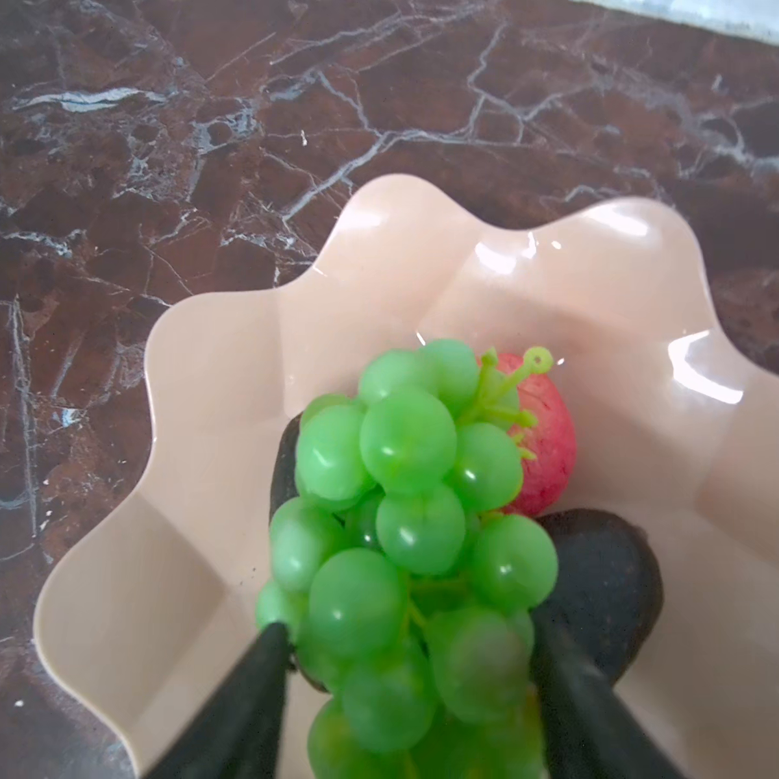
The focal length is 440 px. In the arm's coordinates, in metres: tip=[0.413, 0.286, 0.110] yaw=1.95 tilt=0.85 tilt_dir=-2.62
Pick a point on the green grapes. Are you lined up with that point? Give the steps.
Green grapes: pixel (407, 485)
Where the gripper would land, going straight down: (401, 642)
Gap right in the image ~ 0.004 m
Gap up in the image ~ 0.027 m
Image right, in the arm's axes = (cos(yaw), sin(yaw)) = (cos(1.95), sin(1.95)) = (-0.370, 0.929)
Image up, in the arm's axes = (-sin(yaw), cos(yaw)) = (-0.929, -0.370)
Move = gap right * image right + gap up * image up = 0.004 * (-0.370, 0.929) + 0.027 * (-0.929, -0.370) = (-0.027, -0.006) m
New position = tip + move = (0.413, 0.286) + (-0.027, -0.006) = (0.386, 0.280) m
Distance to move = sqrt((-0.027)**2 + (-0.006)**2) = 0.028 m
Lined up (within 0.02 m)? 0.028 >= 0.02, so no
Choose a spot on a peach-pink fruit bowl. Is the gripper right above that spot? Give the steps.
Peach-pink fruit bowl: pixel (777, 472)
Where the gripper would land, going straight down: (401, 642)
Gap right in the image ~ 0.112 m
Gap up in the image ~ 0.040 m
Image right, in the arm's axes = (cos(yaw), sin(yaw)) = (cos(1.95), sin(1.95)) = (-0.370, 0.929)
Image up, in the arm's axes = (-sin(yaw), cos(yaw)) = (-0.929, -0.370)
Move = gap right * image right + gap up * image up = 0.112 * (-0.370, 0.929) + 0.040 * (-0.929, -0.370) = (-0.079, 0.089) m
New position = tip + move = (0.413, 0.286) + (-0.079, 0.089) = (0.334, 0.375) m
Distance to move = sqrt((-0.079)**2 + 0.089**2) = 0.119 m
Lined up (within 0.02 m)? 0.119 >= 0.02, so no
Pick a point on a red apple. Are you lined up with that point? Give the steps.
Red apple: pixel (544, 452)
Where the gripper would land, going straight down: (401, 642)
Gap right in the image ~ 0.040 m
Gap up in the image ~ 0.047 m
Image right, in the arm's axes = (cos(yaw), sin(yaw)) = (cos(1.95), sin(1.95)) = (-0.370, 0.929)
Image up, in the arm's axes = (-sin(yaw), cos(yaw)) = (-0.929, -0.370)
Move = gap right * image right + gap up * image up = 0.040 * (-0.370, 0.929) + 0.047 * (-0.929, -0.370) = (-0.058, 0.020) m
New position = tip + move = (0.413, 0.286) + (-0.058, 0.020) = (0.355, 0.306) m
Distance to move = sqrt((-0.058)**2 + 0.020**2) = 0.061 m
Lined up (within 0.02 m)? 0.061 >= 0.02, so no
